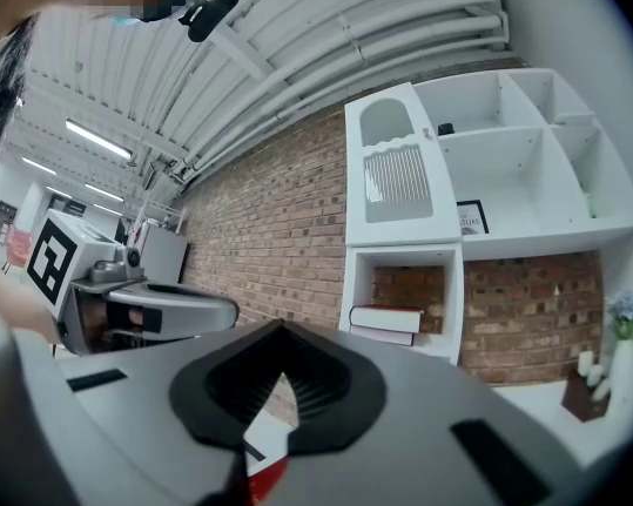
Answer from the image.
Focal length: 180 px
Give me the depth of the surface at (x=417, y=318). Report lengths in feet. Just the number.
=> 1.2
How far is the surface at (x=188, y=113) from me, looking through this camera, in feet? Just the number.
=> 4.6
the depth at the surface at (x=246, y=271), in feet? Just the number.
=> 3.9
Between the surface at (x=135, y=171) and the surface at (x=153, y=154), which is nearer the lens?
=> surface at (x=153, y=154)
